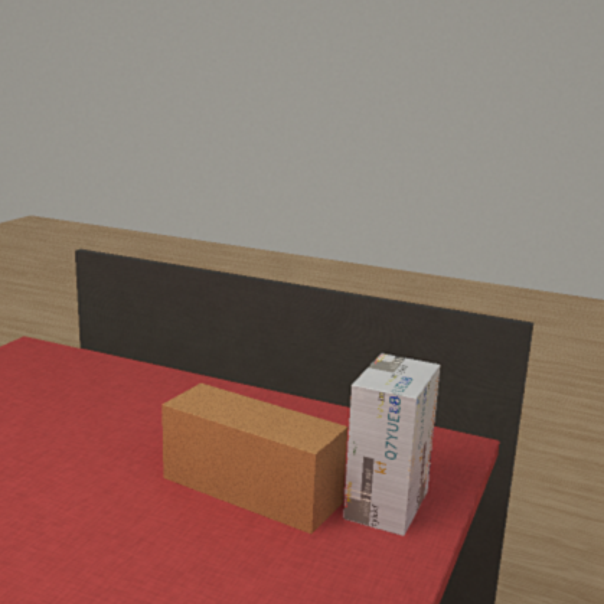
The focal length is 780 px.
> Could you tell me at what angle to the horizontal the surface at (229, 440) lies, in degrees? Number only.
90
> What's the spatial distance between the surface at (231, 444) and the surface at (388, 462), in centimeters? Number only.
21.3
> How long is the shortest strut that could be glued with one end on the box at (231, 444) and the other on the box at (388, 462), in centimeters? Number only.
1.5
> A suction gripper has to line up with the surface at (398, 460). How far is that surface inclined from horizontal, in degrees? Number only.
90
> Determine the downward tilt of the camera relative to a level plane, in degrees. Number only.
18
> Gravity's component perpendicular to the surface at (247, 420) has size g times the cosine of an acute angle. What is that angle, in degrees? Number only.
0
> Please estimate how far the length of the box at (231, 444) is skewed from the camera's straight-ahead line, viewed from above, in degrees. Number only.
60
